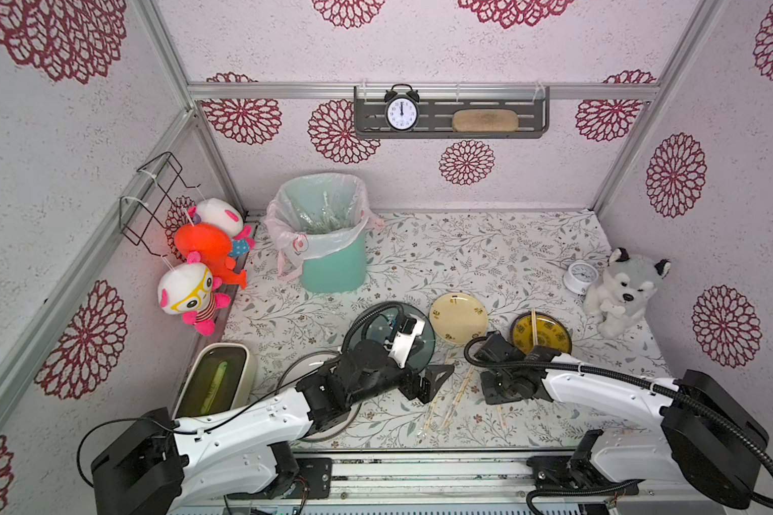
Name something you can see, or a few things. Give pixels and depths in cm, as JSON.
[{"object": "green trash bin with bag", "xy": [317, 228], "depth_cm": 101.5}, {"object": "white pink plush doll", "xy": [243, 241], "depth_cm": 106.4}, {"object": "red orange plush toy", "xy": [200, 237], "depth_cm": 90.8}, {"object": "white plush doll yellow glasses", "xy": [188, 290], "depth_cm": 80.5}]
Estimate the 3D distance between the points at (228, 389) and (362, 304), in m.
0.370
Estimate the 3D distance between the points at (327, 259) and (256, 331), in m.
0.303
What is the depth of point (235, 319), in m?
0.992
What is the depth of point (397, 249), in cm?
114.4
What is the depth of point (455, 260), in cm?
111.9
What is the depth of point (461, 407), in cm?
84.8
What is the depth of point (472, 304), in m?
1.006
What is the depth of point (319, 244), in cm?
83.1
